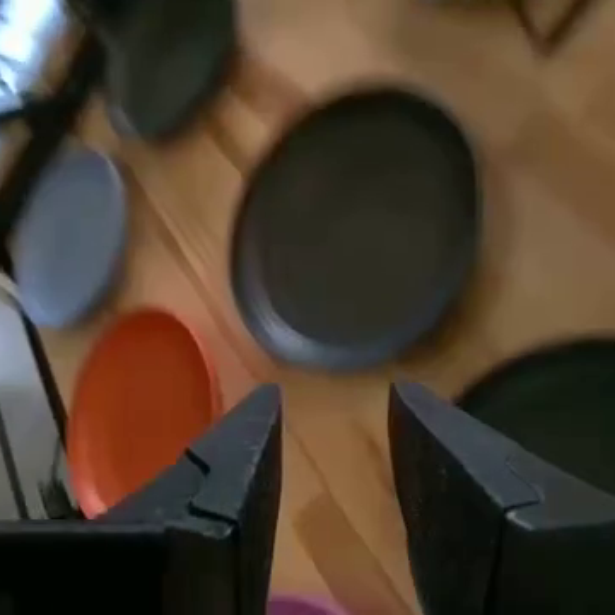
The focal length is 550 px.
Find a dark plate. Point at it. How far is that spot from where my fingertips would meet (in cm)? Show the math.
Where the fingertips would meet: at (335, 403), depth ≈ 10.9 cm
Dark plate: at (352, 257), depth ≈ 38.1 cm
Ahead = object depth - fingertip depth = 38.1 - 10.9 = 27.2 cm
Right of the fingertips ≈ 3.8 cm
Down from the fingertips ≈ -5.4 cm
Straight-line distance = √(ahead² + right² + down²) = √(27.2² + 3.8² + (-5.4)²) = 28.0 cm
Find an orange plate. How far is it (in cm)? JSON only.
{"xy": [147, 398], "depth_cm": 49.3}
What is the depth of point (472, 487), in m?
0.066
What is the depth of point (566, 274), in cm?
29.8
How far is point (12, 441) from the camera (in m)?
2.279
